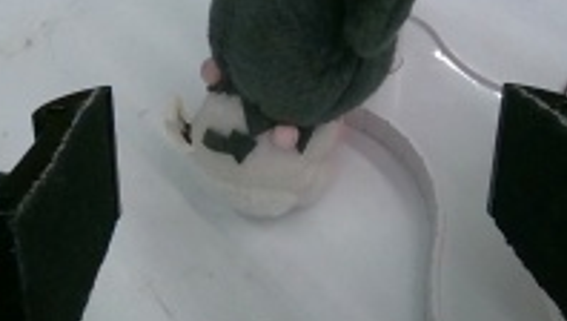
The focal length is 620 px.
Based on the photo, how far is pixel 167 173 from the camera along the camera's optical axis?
25.9cm

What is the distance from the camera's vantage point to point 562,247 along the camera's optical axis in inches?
3.65

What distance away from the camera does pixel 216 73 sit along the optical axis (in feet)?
0.692

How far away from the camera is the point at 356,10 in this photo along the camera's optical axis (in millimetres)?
166

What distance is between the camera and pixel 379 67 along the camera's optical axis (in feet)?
0.618

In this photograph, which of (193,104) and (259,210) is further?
(193,104)

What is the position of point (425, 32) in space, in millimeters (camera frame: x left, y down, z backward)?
(-62, -56, -274)

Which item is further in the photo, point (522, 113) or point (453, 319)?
point (453, 319)

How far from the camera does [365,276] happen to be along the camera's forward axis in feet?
0.750

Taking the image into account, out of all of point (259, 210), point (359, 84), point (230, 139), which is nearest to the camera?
point (359, 84)

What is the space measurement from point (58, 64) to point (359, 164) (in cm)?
15.6

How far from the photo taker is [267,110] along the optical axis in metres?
0.198

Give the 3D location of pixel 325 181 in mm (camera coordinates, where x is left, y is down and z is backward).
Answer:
(-16, 8, -243)

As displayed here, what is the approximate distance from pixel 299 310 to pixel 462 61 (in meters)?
0.122

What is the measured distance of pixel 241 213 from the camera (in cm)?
24.6

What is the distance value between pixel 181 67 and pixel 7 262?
0.752ft

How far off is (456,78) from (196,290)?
0.134m

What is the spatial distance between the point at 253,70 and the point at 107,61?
0.136 meters

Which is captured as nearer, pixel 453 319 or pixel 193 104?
pixel 453 319

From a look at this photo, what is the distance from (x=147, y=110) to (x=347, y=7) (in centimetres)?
13.6

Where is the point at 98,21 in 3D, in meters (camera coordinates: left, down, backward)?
(0.096, -0.072, -0.313)

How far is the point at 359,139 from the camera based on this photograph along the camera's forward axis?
26.0cm

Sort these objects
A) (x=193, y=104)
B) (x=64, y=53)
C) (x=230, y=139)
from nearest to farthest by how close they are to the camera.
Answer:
(x=230, y=139)
(x=193, y=104)
(x=64, y=53)
